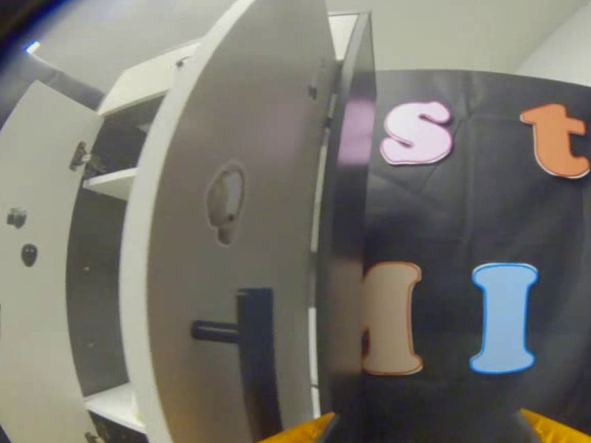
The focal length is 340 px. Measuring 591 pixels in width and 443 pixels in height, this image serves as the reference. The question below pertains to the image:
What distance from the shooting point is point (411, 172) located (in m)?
0.802

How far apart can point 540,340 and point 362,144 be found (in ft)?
2.231

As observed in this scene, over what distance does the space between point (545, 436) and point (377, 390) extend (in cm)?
74.5

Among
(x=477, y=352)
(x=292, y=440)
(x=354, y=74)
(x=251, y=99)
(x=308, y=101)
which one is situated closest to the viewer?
(x=292, y=440)

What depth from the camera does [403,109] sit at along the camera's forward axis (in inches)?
33.83

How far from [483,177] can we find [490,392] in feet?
2.114

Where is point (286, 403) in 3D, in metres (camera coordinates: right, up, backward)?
(-0.021, -0.178, -0.252)

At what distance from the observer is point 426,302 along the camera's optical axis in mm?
713

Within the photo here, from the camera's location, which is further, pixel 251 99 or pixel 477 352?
pixel 477 352

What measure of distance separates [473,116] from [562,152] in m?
0.276

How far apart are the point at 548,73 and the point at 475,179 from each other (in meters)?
1.338

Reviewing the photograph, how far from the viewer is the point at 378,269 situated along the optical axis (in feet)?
2.503

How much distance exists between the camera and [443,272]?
2.347 ft

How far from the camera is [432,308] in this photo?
2.313ft

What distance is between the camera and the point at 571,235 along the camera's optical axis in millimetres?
607

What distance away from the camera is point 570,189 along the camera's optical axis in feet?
2.061

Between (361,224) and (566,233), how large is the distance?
1.771 feet

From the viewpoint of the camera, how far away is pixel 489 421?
57.9cm

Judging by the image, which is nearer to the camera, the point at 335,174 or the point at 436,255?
the point at 335,174

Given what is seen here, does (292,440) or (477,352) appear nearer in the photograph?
(292,440)

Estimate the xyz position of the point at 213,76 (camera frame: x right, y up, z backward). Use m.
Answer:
(-0.052, 0.088, -0.158)

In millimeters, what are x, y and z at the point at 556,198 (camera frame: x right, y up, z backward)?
(647, 103, -640)

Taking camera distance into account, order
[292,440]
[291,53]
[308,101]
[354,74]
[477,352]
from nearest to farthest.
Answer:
[292,440] → [291,53] → [308,101] → [354,74] → [477,352]
